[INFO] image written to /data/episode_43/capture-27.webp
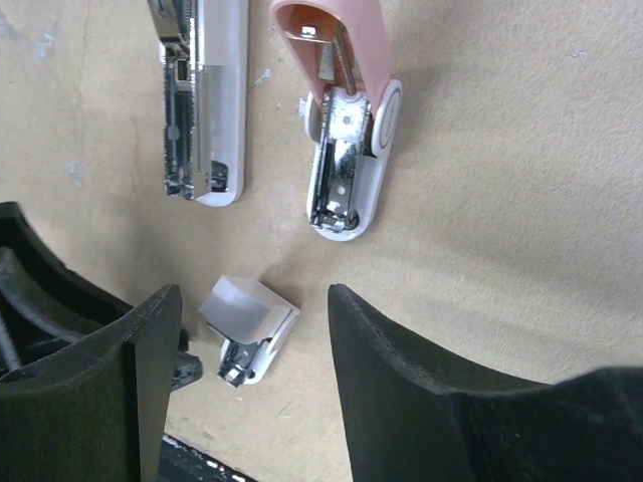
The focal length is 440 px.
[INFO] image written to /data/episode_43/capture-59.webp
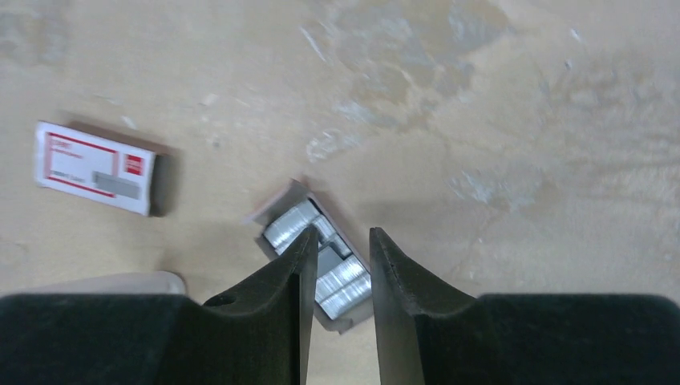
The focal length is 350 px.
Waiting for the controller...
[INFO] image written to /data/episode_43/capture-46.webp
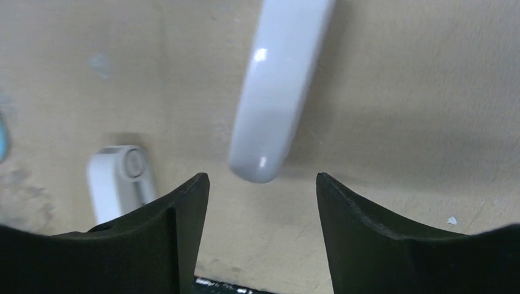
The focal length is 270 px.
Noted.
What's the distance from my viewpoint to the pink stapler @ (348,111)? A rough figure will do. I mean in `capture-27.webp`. Close to 15 centimetres.
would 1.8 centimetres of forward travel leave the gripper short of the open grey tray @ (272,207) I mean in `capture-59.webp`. Yep.
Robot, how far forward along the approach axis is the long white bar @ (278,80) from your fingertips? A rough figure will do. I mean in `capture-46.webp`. Approx. 2 centimetres.
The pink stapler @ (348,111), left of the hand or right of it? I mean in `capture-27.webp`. Right, as far as I can tell.
